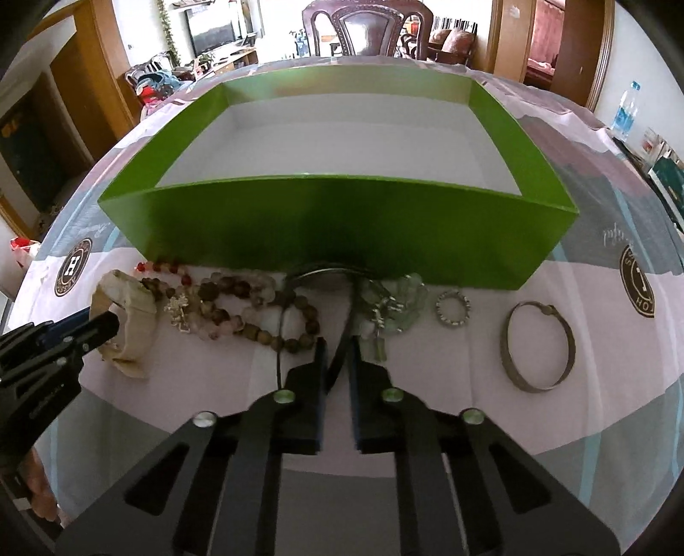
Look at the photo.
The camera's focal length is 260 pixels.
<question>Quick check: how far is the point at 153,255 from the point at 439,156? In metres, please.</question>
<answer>0.255 m</answer>
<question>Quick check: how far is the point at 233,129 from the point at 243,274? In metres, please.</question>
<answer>0.213 m</answer>
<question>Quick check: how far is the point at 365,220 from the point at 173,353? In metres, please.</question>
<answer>0.136 m</answer>
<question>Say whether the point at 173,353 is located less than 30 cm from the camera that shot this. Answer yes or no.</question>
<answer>yes</answer>
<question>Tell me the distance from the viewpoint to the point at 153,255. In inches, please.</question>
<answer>6.4 in</answer>
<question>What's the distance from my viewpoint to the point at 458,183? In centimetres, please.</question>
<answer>19.0 cm</answer>
